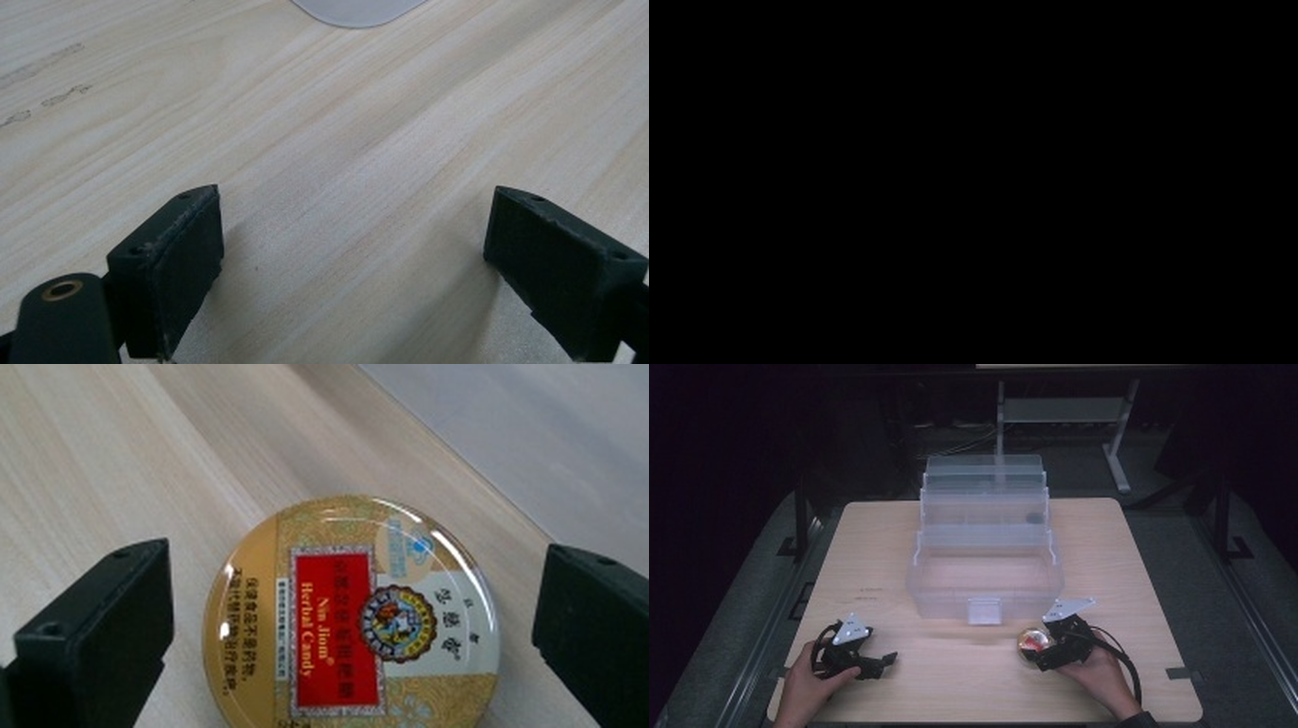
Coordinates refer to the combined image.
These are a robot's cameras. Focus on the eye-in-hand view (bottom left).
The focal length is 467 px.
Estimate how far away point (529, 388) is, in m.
0.163
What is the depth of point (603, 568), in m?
0.081
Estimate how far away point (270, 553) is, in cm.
11.9
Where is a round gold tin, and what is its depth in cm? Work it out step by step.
Position in the image: (352, 630)
Endpoints: (204, 641), (495, 641)
Size in the image = 495 - 204 = 291 px
Real size: about 6.8 cm
Distance from the camera = focal length * real size / size in the image = 467 * 6.8 / 291 = 10.9 cm
